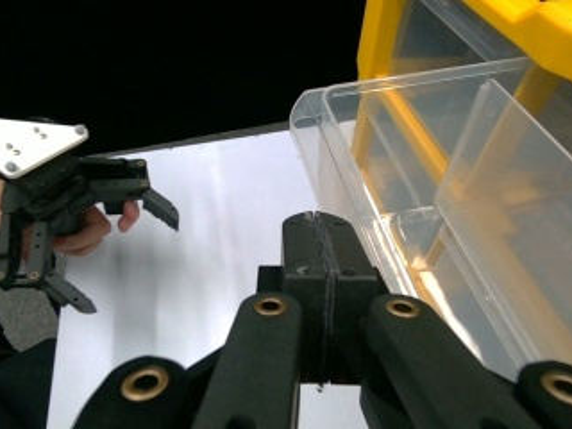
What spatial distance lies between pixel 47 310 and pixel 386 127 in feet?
3.850

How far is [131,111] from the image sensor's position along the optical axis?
1.075m

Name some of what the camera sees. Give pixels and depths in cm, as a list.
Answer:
- drawer (469, 206): 17.8 cm

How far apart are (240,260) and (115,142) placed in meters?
0.878

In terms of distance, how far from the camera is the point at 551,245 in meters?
0.138

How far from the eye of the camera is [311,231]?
0.343ft

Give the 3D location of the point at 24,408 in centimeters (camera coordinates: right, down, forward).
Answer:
(-27.1, 20.1, 39.1)

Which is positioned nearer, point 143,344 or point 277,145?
point 143,344

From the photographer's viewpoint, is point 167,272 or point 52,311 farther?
point 52,311

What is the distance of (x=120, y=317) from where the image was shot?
15.55 inches

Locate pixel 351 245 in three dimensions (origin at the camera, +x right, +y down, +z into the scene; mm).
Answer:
(15, 7, 90)

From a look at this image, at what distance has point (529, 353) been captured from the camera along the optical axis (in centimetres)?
17.4

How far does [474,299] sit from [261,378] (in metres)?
0.200

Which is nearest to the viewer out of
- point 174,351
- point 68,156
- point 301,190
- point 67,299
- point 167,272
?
point 67,299

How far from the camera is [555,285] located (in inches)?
5.64

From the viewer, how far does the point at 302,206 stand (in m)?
0.487

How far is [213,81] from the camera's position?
1060 mm

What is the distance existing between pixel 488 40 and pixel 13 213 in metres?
0.324
